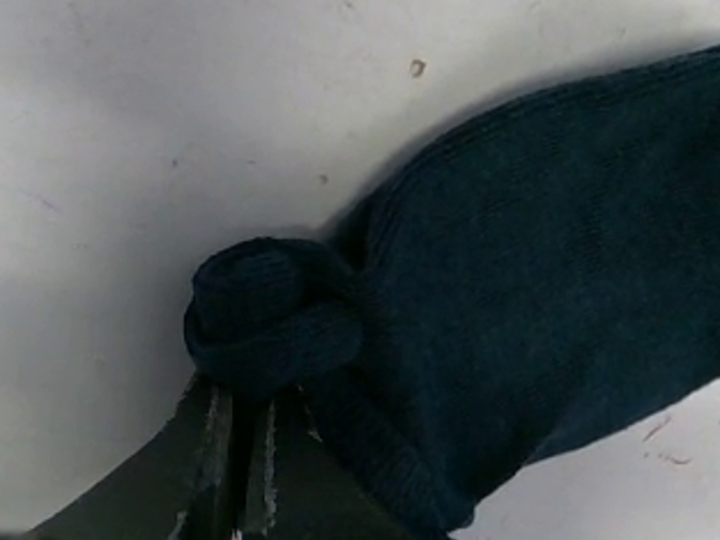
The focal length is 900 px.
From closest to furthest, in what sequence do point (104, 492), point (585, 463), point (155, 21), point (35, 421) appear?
point (104, 492) < point (155, 21) < point (35, 421) < point (585, 463)

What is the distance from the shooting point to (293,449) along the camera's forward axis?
0.10 m

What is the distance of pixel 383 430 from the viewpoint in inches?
6.23

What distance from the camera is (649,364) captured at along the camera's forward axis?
0.19m

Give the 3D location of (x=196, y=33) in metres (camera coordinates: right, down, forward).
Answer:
(-0.023, -0.033, 0.126)

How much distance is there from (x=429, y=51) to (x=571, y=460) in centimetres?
11.4

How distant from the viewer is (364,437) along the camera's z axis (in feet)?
0.51

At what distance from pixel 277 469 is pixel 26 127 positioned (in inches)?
2.38

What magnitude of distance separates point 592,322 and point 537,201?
3.2cm

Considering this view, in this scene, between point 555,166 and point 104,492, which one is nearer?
point 104,492

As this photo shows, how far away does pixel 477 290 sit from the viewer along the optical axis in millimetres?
164

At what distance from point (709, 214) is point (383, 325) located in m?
0.07

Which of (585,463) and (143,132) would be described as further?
(585,463)

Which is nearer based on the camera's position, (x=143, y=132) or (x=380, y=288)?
(x=143, y=132)

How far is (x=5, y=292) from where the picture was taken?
0.429 ft

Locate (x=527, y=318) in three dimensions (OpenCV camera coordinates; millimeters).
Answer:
(31, 9, 172)

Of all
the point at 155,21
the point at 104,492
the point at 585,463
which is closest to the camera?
the point at 104,492

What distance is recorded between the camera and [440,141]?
0.15 metres

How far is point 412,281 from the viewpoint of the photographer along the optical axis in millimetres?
156

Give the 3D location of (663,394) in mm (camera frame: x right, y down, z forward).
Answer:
(65, 27, 199)

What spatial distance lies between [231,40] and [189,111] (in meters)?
0.01

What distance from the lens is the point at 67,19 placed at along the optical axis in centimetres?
11.7
